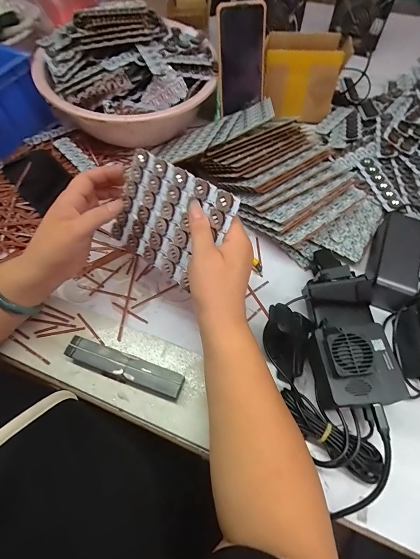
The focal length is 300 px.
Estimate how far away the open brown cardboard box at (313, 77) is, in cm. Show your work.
Edge pixels: (308, 33), (308, 123)
True size ≈ 17.2 cm
Size in pixels = 123 - 33 = 90 px
Depth = focal length × true size / size in pixels = 300 × 17.2 / 90 = 57.3 cm
